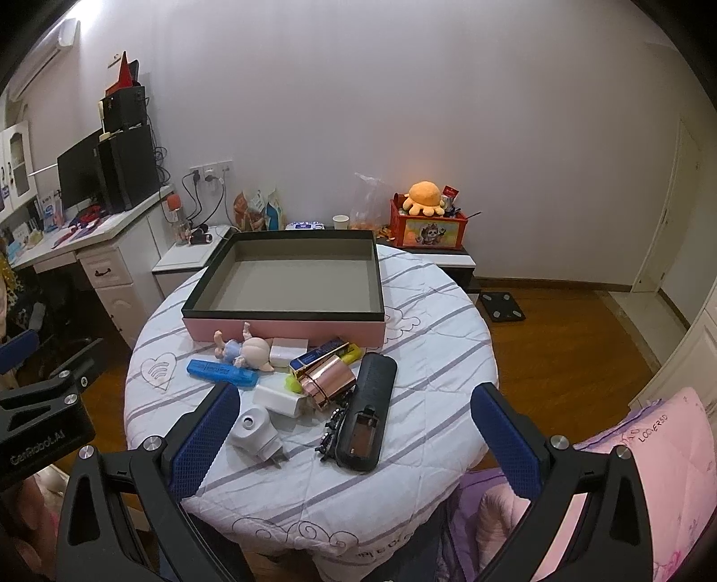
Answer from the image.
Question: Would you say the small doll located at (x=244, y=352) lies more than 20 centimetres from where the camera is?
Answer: Yes

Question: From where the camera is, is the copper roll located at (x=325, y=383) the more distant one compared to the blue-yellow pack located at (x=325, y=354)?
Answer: No

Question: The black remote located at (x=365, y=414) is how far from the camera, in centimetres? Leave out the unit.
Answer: 27.7

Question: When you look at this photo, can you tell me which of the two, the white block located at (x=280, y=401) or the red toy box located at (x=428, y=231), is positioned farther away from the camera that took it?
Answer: red toy box

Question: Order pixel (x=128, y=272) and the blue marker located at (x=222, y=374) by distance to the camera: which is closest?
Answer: blue marker located at (x=222, y=374)

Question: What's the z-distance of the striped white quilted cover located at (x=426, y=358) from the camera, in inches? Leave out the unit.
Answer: 14.0

